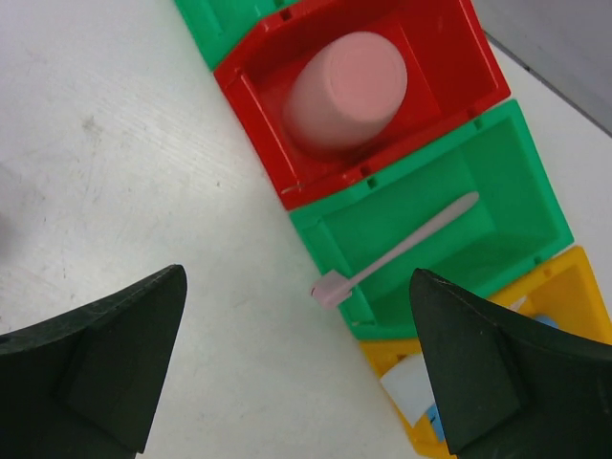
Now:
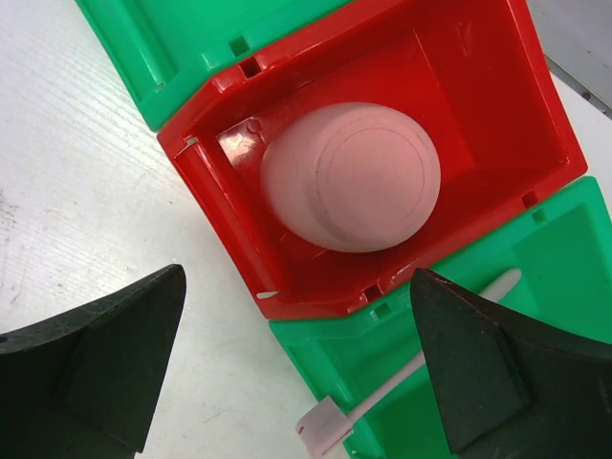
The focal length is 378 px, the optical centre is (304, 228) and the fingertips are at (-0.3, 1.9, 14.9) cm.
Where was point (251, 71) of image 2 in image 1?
[286, 17]
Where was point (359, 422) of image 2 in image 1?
[355, 288]
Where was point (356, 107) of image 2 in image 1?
[353, 35]
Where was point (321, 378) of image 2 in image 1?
[327, 253]
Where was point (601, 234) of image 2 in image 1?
[522, 139]
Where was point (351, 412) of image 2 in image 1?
[350, 279]
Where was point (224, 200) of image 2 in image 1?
[260, 115]
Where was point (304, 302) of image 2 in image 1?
[316, 187]
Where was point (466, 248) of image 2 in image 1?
[428, 143]
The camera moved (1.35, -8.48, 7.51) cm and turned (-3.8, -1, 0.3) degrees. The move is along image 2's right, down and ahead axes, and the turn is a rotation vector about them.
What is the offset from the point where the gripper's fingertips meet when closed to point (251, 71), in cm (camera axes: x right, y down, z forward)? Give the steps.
In image 1: (286, 17)
Lens distortion: small
With the camera's turn undone = (286, 17) rotated by (3.8, 1, -0.3) degrees = (291, -17)
Parallax in y = -17 - 71 = -88 px
Pixels from centre = -17 - 228 = -245 px
Depth = (focal length × move down - pixels from centre × move ahead) / parallax = (378 × (-8.48) - (-245) × 7.51) / (-88) = (-3205.44 - (-1839.95)) / (-88) = -1365.49 / (-88) = 15.5 cm
Right of the camera = (x - centre x) × depth / focal length = (251 - 304) × 15.5 / 378 = -2.2 cm
Down from the camera = (y - centre y) × depth / focal length = (71 - 228) × 15.5 / 378 = -6.4 cm
Offset = (right, down, depth) - fingertips = (-2.2, -6.4, 15.5) - (-0.3, 1.9, 14.9) = (-1.9, -8.3, 0.6) cm
Would closing now pinch that exact spot? no
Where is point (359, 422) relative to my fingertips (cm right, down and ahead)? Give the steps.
In image 1: (355, 288)
Lens distortion: small
With the camera's turn undone = (355, 288) rotated by (3.8, 1, -0.3) degrees = (362, 262)
Parallax in y = 262 - 422 = -160 px
Pixels from centre = 262 - 228 = 34 px
Depth = (focal length × move down - pixels from centre × move ahead) / parallax = (378 × (-8.48) - 34 × 7.51) / (-160) = (-3205.44 - 255.34) / (-160) = -3460.78 / (-160) = 21.6 cm
Right of the camera = (x - centre x) × depth / focal length = (359 - 304) × 21.6 / 378 = 3.1 cm
Down from the camera = (y - centre y) × depth / focal length = (422 - 228) × 21.6 / 378 = 11.1 cm
Offset = (right, down, depth) - fingertips = (3.1, 11.1, 21.6) - (-0.3, 1.9, 14.9) = (3.4, 9.2, 6.7) cm
Would closing now pinch that exact spot? no
